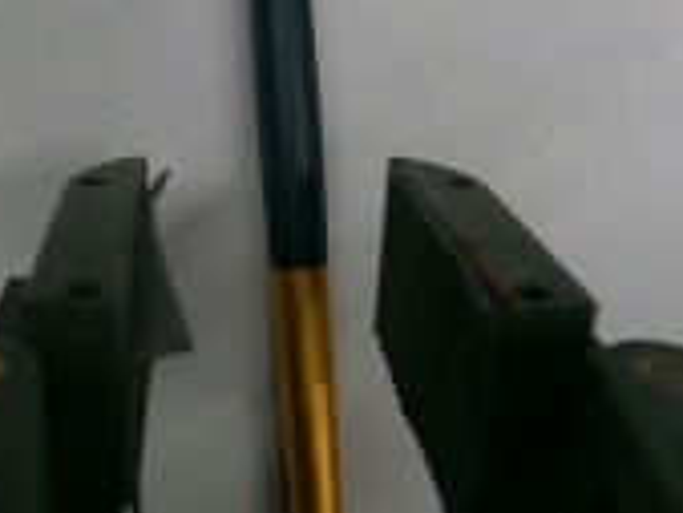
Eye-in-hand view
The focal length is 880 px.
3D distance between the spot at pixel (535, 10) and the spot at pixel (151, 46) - 5.2 cm
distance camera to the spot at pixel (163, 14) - 11.0 cm
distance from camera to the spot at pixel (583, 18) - 12.3 cm
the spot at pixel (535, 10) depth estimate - 12.2 cm
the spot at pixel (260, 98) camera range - 11.4 cm
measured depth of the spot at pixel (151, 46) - 11.1 cm
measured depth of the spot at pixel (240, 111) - 11.5 cm
